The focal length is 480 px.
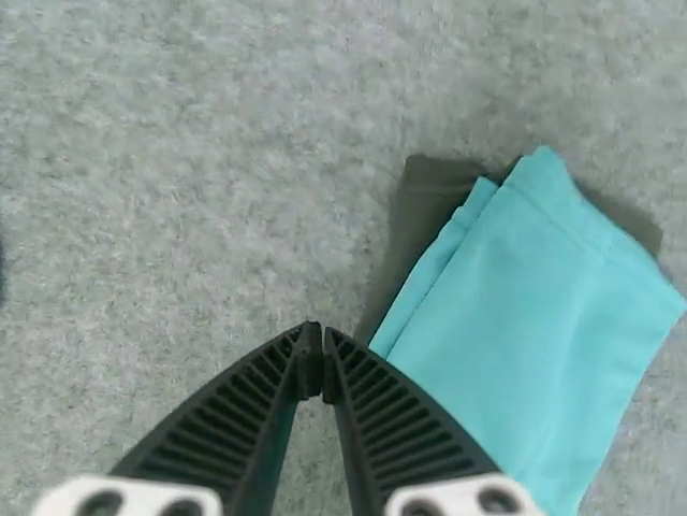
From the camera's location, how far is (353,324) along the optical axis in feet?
0.964

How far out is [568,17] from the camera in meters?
0.310

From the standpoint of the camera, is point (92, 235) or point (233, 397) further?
point (92, 235)

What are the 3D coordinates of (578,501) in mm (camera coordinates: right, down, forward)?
(130, 140, 281)

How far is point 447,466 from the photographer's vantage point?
8.4 cm

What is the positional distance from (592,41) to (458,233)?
164mm

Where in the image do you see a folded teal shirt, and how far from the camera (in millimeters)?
(537, 312), 268 millimeters

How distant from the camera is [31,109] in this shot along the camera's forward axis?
0.263 meters

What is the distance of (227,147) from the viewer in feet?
0.915

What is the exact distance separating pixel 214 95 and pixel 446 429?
244mm

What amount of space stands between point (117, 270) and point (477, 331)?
20.2 cm

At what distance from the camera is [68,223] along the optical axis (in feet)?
0.879

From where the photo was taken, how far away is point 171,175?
0.275 m

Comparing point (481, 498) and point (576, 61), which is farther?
point (576, 61)

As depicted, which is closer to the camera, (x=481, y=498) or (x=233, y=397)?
(x=481, y=498)

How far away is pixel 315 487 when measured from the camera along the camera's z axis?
295mm

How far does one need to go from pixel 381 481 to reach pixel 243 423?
0.098 feet

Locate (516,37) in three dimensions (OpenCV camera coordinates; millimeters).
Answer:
(102, -139, 304)
